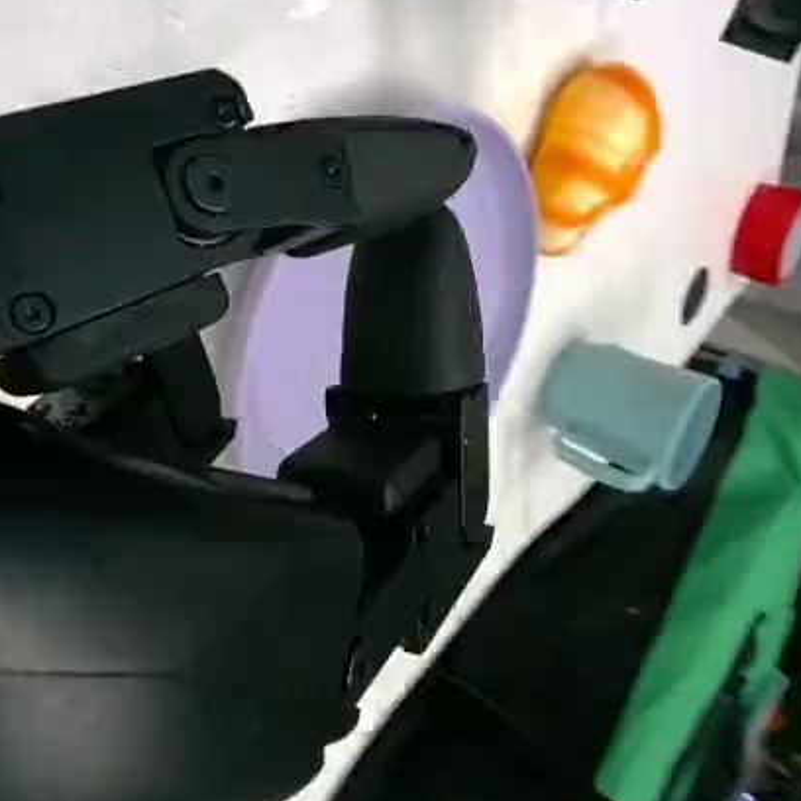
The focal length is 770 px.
**Question:** I'm curious how wide the teal mug at (633, 421) is. Give it in inches. Answer in JSON.
**Answer:** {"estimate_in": 4.4}

**Question:** Give the depth of the teal mug at (633, 421) relative to the camera. Give it in inches. Answer in JSON.
**Answer:** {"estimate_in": 18.7}

